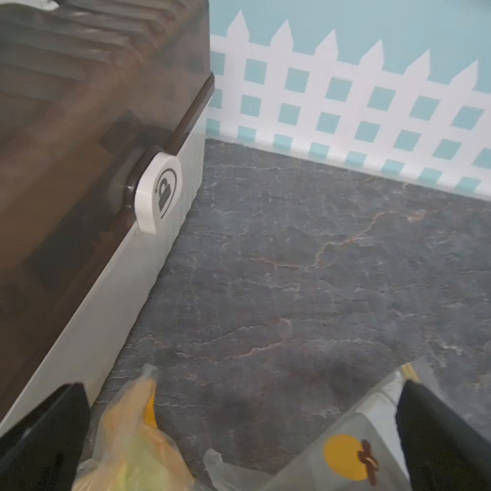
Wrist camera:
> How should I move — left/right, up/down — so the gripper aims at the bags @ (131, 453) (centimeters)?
left by 6.6 cm, down by 12.0 cm
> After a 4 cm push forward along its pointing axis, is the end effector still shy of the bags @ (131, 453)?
yes
